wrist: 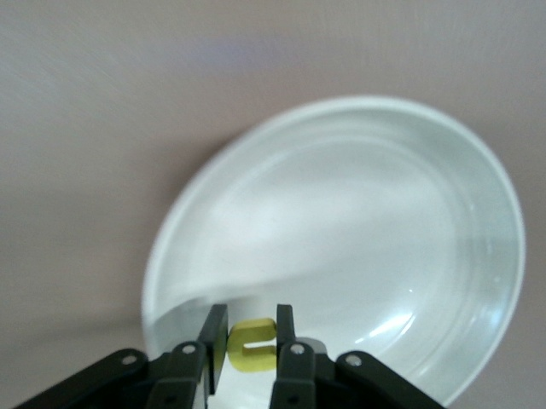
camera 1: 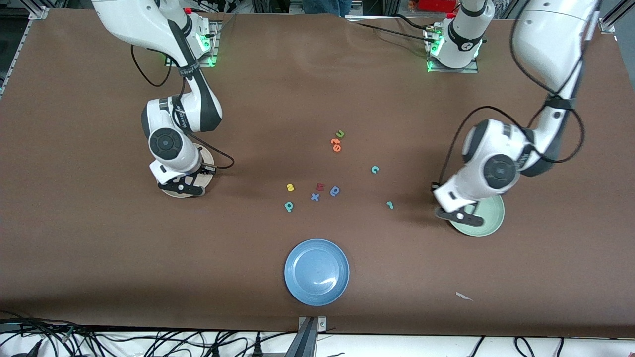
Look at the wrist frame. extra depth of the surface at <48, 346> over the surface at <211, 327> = 3.7cm
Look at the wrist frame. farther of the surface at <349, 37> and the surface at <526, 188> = the surface at <526, 188>
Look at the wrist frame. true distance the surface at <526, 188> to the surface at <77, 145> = 24.9cm
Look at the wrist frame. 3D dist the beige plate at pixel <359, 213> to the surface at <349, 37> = 8.9cm
